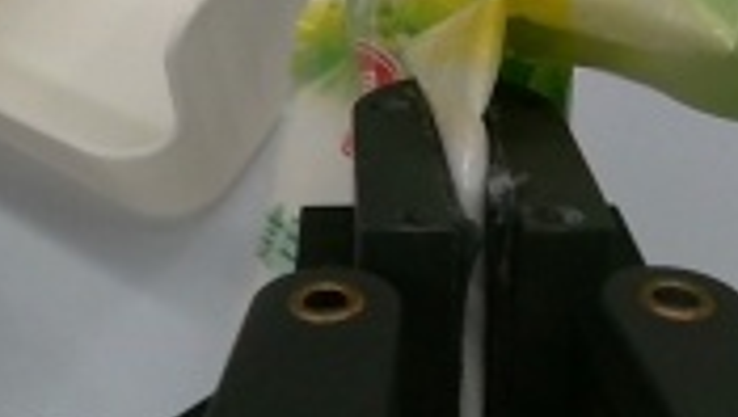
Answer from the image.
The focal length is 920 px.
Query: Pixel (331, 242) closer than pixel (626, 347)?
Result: No
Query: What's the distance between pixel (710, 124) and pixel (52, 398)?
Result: 21.8 centimetres
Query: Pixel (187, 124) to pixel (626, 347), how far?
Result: 19.2 centimetres
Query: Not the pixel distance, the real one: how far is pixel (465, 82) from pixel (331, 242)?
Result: 2.1 centimetres
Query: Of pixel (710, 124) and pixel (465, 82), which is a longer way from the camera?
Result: Pixel (710, 124)
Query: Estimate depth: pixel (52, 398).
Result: 26.9 centimetres
